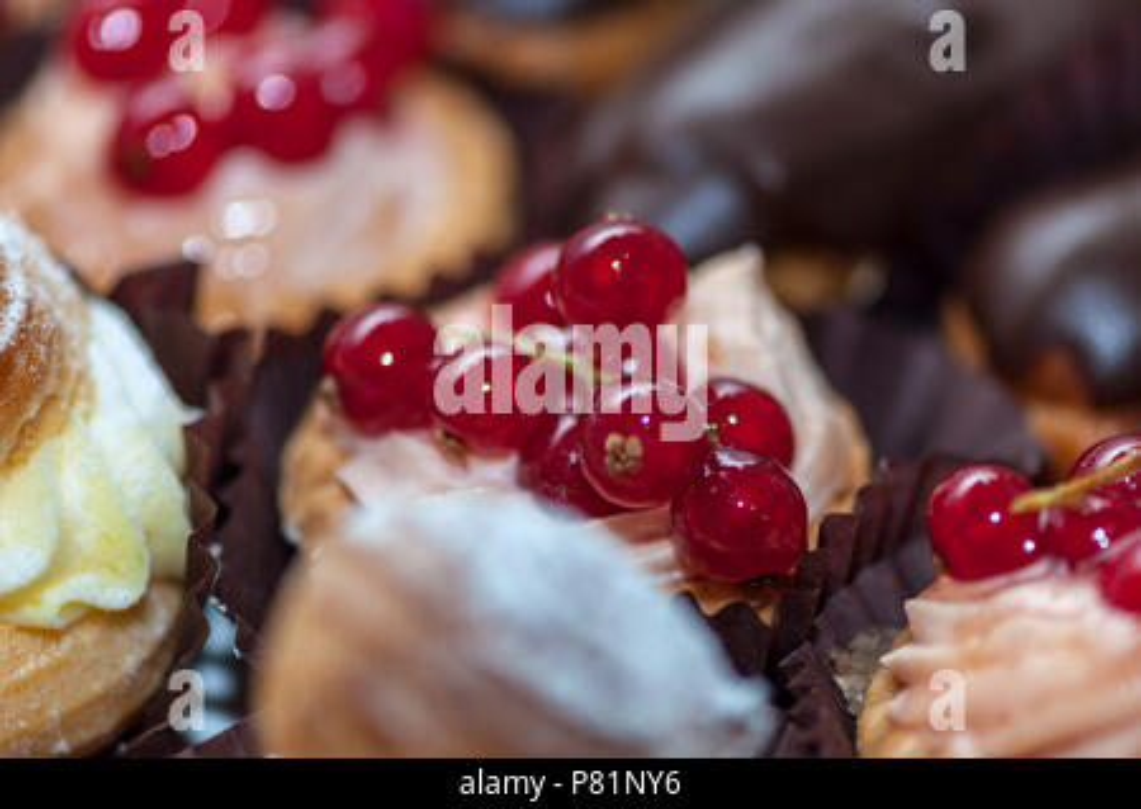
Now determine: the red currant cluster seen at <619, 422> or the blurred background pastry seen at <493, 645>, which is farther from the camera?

The red currant cluster is further away.

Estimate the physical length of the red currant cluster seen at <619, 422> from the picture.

around 3.4 centimeters

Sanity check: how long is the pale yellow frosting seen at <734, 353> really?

Roughly 3.7 centimeters at its longest.

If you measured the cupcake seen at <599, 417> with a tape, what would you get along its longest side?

About 3.9 centimeters, I think.

